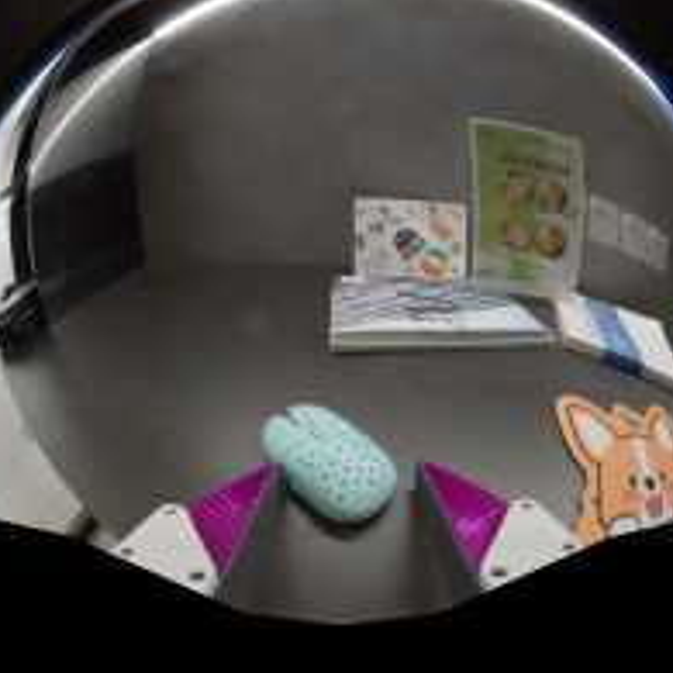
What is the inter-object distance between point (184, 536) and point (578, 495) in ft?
0.83

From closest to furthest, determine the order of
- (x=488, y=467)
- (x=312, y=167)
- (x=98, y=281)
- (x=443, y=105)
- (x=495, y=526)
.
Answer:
(x=495, y=526)
(x=488, y=467)
(x=443, y=105)
(x=312, y=167)
(x=98, y=281)

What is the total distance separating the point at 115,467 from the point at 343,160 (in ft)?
2.00

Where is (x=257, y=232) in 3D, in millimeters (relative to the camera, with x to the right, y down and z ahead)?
(-184, -242, 659)

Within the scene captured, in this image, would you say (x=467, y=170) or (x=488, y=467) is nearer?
(x=488, y=467)

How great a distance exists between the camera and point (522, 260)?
1.453 ft

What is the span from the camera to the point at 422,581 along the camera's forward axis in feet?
0.40

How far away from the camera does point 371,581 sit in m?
0.12

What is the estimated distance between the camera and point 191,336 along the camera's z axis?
1.257ft

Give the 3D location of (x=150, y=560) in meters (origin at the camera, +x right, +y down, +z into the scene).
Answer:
(-0.055, 0.064, 0.055)

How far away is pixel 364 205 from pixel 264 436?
17.88 inches

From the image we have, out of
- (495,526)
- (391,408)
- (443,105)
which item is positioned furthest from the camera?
(443,105)

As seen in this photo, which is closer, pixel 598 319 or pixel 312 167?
pixel 598 319

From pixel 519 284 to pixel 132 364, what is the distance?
0.62 metres

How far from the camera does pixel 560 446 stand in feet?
0.63

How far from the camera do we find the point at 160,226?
0.73m

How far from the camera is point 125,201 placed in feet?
2.20

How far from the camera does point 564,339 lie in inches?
12.97

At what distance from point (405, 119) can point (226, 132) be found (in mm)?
411

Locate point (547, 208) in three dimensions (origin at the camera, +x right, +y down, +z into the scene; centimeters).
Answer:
(35.4, -22.3, 38.3)

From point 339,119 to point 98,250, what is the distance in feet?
2.33

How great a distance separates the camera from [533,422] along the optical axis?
0.22 metres

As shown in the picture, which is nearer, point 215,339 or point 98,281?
point 215,339
